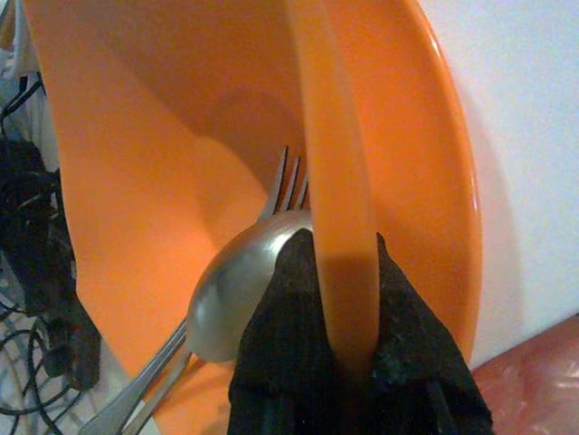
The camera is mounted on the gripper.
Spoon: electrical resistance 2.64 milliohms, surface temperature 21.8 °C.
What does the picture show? A dark gripper holds the rim of an orange dish or bowl with a metal spoon and fork in it, on a white surface with black cables off to one side.
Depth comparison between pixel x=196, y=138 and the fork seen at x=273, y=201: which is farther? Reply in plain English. Pixel x=196, y=138 is deeper.
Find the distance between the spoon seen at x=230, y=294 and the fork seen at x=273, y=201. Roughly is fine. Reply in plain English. Around 5 cm, point to point.
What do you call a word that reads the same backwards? A palindrome
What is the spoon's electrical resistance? 2.64 milliohms
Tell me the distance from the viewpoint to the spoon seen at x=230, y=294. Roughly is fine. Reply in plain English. About 12 cm.
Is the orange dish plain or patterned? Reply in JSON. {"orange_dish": "plain"}
